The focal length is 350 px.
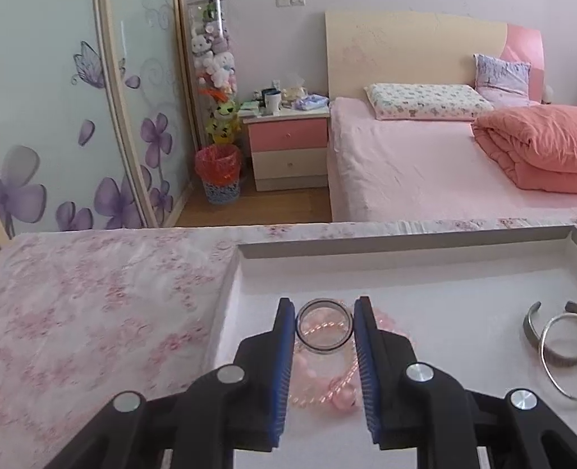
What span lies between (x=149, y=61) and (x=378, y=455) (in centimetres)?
182.8

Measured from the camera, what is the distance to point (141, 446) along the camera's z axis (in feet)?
0.193

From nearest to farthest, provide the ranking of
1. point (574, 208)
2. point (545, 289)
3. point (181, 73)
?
1. point (545, 289)
2. point (574, 208)
3. point (181, 73)

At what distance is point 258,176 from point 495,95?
1.499 meters

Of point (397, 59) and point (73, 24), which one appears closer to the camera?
point (73, 24)

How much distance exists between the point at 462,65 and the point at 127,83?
1.890 m

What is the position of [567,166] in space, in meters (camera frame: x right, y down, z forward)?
(0.914, -0.221, 0.846)

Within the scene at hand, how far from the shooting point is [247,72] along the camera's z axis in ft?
6.467

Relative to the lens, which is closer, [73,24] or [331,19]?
[73,24]

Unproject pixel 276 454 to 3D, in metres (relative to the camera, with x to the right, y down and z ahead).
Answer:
(-0.010, 0.125, 0.168)

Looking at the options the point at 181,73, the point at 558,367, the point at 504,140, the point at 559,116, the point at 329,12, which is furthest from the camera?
the point at 181,73

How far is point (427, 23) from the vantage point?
1659 millimetres

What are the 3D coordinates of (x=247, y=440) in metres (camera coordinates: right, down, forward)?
(-0.010, 0.045, 0.066)

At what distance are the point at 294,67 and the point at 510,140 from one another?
1376mm

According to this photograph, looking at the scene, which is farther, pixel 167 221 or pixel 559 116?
pixel 167 221

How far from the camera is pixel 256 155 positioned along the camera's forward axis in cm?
191.4

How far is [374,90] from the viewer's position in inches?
68.06

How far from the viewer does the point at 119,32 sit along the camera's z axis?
1185mm

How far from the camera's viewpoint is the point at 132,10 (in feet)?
4.092

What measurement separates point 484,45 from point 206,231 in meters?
2.182

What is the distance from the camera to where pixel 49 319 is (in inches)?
10.60

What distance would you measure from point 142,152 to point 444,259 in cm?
154.1

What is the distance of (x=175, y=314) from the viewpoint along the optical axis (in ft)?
0.885
